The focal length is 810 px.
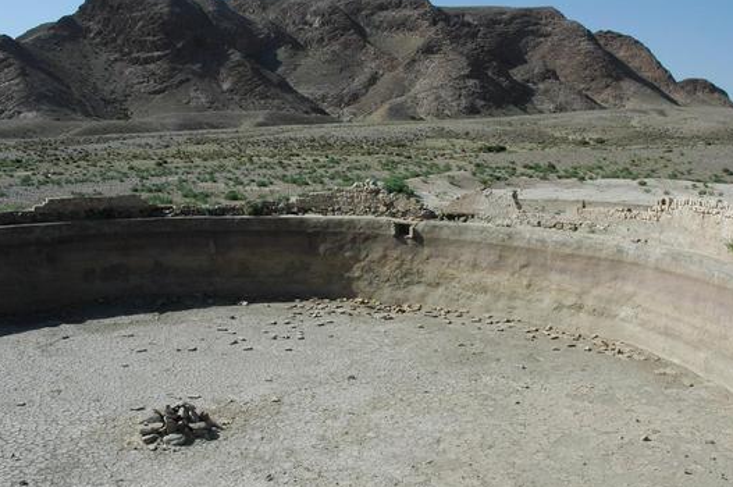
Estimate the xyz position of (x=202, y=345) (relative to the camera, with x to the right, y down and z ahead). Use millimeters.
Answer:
(-2486, 1548, 12155)

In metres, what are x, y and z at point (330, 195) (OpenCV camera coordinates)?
(-0.73, -0.97, 16.28)

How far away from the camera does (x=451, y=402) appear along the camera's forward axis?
9890 mm

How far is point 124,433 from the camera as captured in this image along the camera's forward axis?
899cm

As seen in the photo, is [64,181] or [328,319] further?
[64,181]

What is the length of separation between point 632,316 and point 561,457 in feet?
14.3

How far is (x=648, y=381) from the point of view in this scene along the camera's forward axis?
10538mm

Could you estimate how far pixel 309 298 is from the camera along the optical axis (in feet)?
49.3

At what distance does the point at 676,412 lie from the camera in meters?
9.53

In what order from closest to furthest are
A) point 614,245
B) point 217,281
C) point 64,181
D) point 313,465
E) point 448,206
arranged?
point 313,465 → point 614,245 → point 217,281 → point 448,206 → point 64,181

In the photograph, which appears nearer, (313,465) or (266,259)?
(313,465)

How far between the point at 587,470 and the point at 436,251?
22.8 feet

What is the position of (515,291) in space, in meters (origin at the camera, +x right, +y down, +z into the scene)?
(2.51, 0.81, 13.67)

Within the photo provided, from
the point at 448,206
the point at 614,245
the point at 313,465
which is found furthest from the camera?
the point at 448,206

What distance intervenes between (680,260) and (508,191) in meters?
10.9

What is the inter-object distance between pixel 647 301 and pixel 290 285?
651cm

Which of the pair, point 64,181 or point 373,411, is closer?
point 373,411

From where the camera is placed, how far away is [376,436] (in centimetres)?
895

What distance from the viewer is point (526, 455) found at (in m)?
8.42

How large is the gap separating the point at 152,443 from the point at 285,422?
5.00 feet

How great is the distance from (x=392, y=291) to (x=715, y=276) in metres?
5.82

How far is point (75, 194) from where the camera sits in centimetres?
2578

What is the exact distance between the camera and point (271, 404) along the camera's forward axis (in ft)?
32.4
